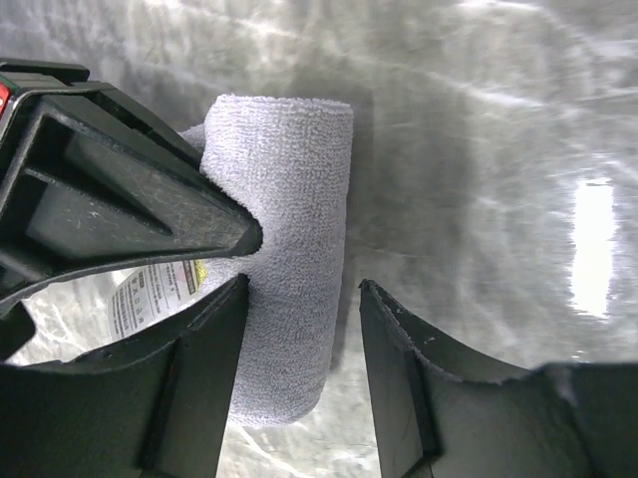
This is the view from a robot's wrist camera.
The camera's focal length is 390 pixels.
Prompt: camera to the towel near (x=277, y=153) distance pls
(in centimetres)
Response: 13.1 cm

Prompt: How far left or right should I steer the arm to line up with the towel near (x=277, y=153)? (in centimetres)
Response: 0.8 cm left

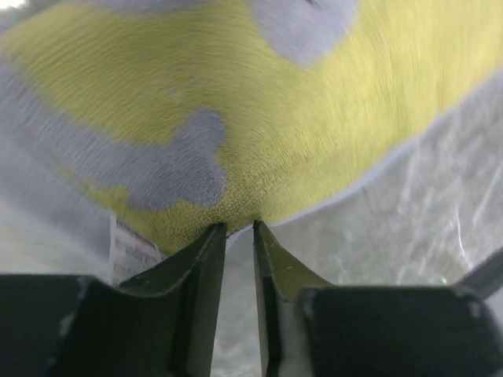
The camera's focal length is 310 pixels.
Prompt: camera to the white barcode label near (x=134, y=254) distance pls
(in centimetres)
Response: 15.1 cm

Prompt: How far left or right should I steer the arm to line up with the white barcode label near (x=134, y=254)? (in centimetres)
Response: 5.1 cm left

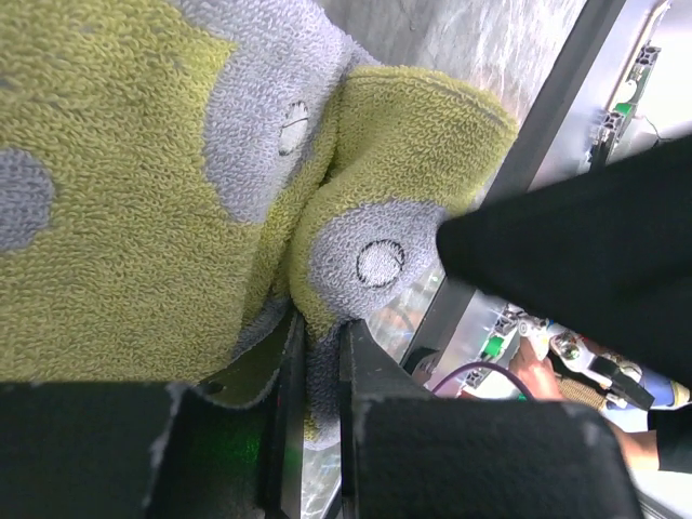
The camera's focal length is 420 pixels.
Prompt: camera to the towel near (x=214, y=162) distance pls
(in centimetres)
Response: 9.4 cm

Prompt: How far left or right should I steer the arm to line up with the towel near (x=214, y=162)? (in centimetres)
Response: 2.3 cm left

